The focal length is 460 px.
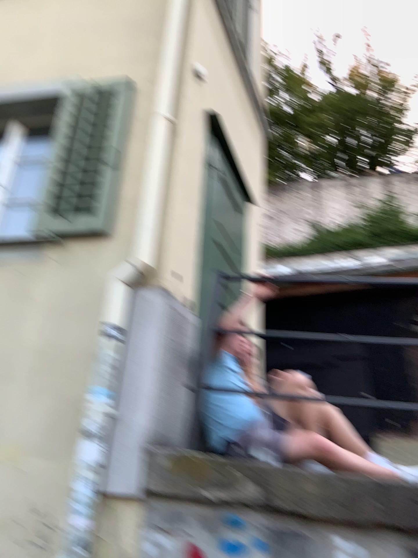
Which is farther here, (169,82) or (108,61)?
(108,61)

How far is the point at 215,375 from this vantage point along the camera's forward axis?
2.59 metres

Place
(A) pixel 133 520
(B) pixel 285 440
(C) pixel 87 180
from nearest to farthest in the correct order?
(A) pixel 133 520 → (B) pixel 285 440 → (C) pixel 87 180

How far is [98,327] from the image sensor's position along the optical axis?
7.82 feet

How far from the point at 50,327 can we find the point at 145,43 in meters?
2.24

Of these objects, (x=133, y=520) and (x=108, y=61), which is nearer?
(x=133, y=520)

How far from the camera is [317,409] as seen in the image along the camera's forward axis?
8.93 feet

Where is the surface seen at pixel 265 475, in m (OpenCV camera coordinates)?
(0.23, 0.82, 1.89)

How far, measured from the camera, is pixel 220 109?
370 cm

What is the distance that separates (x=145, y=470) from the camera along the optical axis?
2010mm

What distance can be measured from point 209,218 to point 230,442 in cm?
146

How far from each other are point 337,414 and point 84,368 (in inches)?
63.1

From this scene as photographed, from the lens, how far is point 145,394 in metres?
2.15

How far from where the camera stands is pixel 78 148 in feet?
9.76

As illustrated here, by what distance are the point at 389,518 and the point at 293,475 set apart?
38 cm

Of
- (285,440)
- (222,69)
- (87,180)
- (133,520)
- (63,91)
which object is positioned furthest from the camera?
(222,69)

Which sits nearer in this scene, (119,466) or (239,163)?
(119,466)

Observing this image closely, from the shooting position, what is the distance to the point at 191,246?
279 cm

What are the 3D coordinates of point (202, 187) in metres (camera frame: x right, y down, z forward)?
(-0.04, -0.57, 3.11)

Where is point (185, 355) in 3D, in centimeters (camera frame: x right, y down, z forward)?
(-12, 44, 248)

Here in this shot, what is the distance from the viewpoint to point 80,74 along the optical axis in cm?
342

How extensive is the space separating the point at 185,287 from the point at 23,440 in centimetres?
111

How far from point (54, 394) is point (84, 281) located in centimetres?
62
